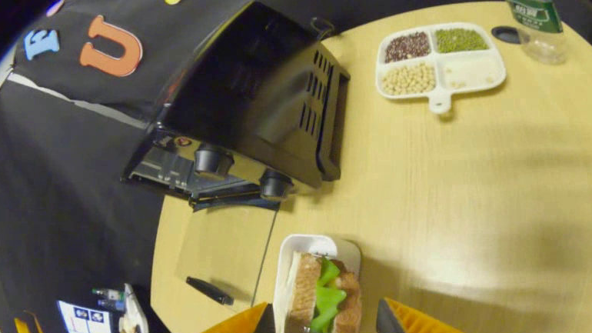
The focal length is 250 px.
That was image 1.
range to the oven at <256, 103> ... 8 in.
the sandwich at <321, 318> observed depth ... 4 in.
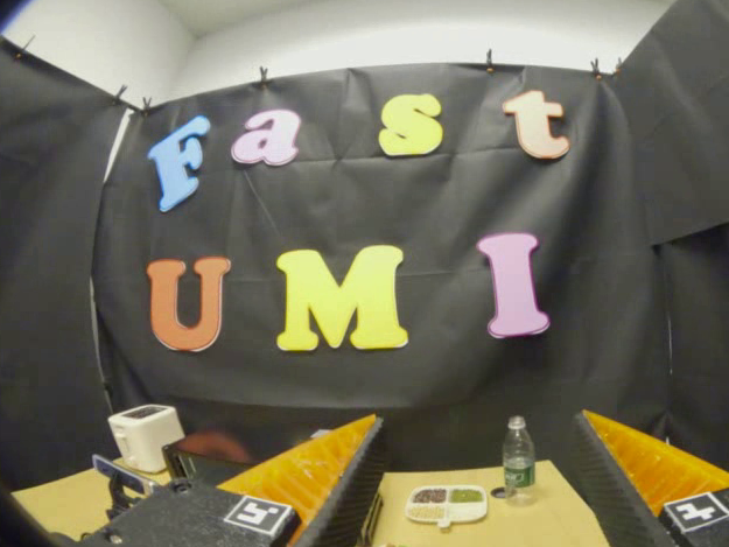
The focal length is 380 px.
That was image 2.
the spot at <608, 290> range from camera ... 34 in.
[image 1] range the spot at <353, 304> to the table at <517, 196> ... 7 in.
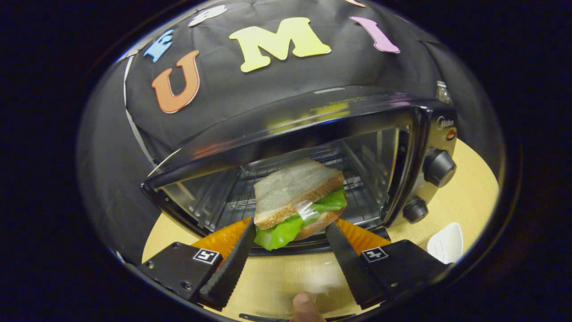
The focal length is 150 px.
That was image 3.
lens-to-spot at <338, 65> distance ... 14 in.
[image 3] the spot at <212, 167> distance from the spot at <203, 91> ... 18 in.
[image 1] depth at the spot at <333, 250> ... 8 in.
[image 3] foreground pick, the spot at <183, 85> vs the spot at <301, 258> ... The spot at <301, 258>.
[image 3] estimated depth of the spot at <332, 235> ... 5 in.
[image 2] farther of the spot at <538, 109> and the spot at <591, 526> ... The spot at <538, 109>.
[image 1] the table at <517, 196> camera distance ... 6 in.
